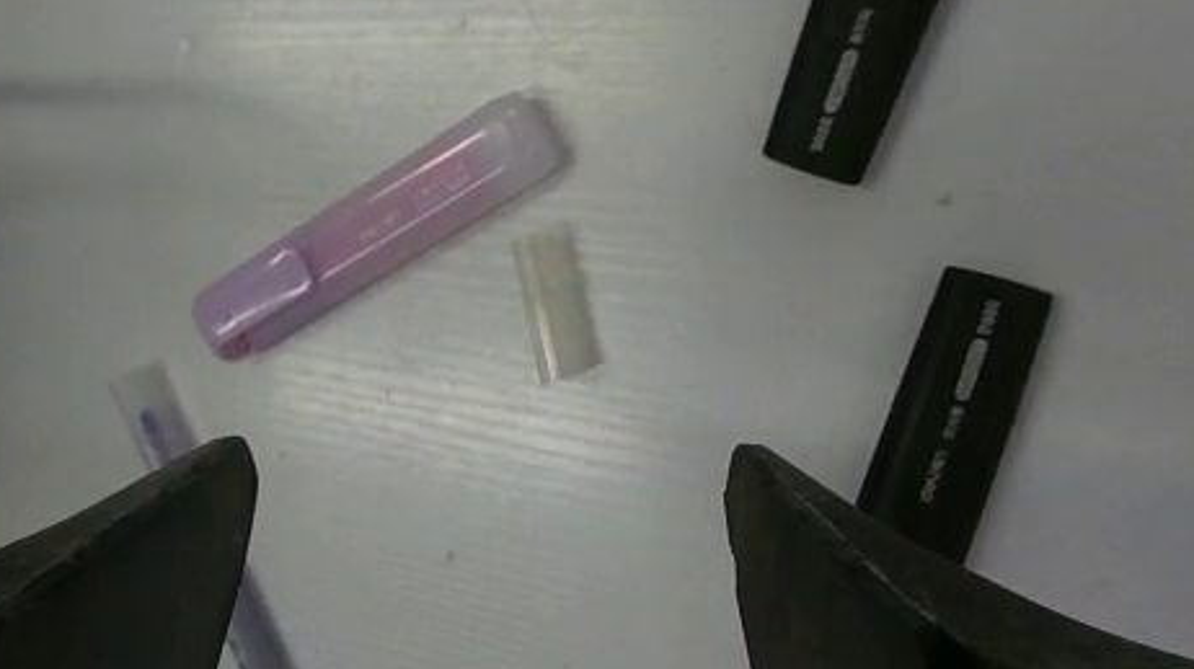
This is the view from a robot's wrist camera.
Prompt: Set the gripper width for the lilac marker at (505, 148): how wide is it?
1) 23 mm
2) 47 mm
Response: 1)

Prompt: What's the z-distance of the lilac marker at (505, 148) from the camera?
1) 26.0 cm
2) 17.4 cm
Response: 1)

